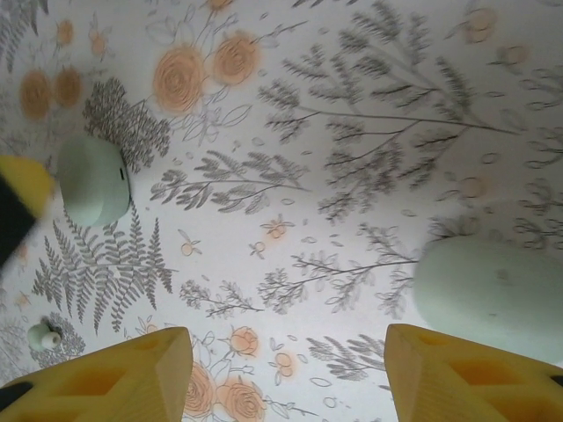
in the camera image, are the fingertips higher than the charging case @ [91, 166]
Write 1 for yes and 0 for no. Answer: 0
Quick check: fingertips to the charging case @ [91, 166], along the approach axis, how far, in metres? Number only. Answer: 0.139
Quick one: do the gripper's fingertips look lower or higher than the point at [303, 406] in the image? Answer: higher
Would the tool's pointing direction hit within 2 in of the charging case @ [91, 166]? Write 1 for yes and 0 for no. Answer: 0
